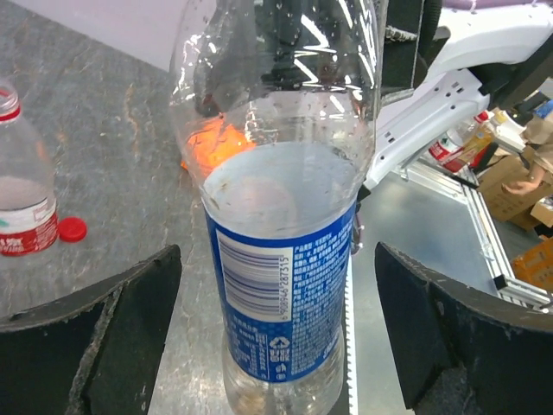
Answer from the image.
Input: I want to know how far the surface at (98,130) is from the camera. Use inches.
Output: about 21in
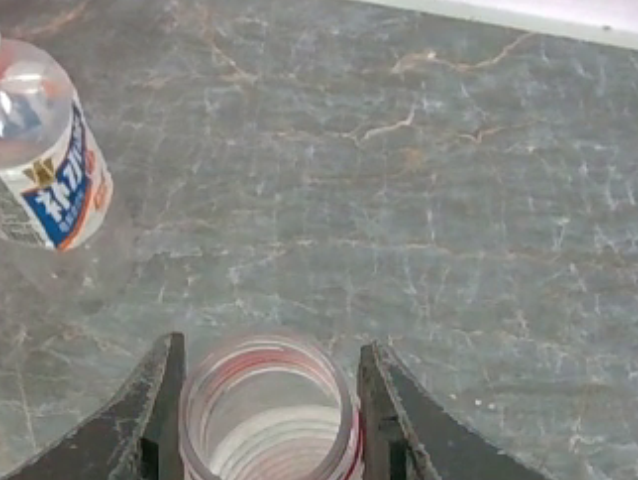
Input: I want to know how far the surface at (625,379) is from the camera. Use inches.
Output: about 17in
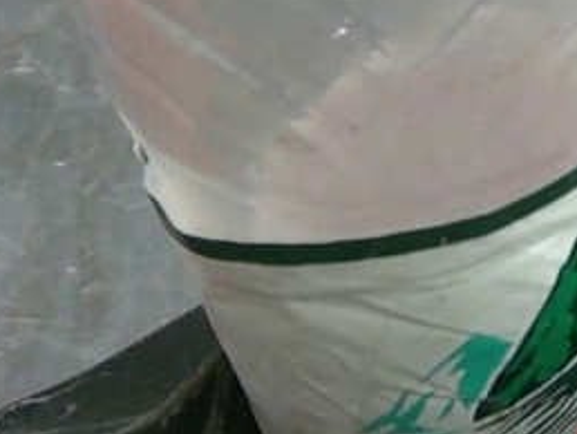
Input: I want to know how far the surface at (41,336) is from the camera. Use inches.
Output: about 14in
